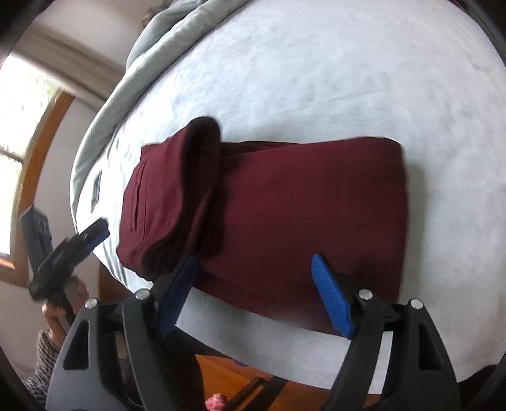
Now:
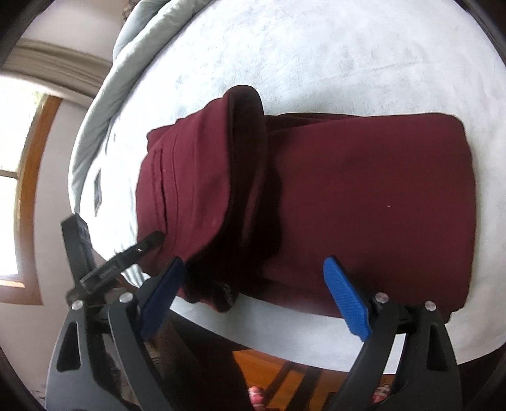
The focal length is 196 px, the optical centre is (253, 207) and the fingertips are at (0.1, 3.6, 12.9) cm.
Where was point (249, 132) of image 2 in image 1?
[208, 155]
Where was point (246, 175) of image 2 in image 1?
[202, 189]
